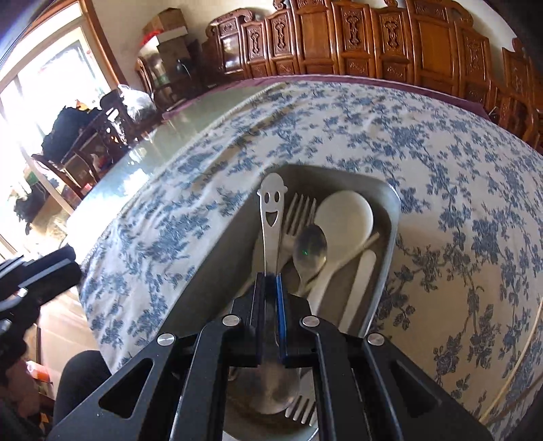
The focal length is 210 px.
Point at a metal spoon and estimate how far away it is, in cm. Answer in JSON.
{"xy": [311, 248], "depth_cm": 17.1}
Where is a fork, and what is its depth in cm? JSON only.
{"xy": [300, 210], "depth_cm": 19.5}
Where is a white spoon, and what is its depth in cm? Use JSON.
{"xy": [343, 214], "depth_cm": 17.7}
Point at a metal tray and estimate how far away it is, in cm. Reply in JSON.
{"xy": [390, 210], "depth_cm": 15.3}
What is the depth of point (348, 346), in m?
0.070
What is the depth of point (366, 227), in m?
0.162
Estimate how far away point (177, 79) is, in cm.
127.9
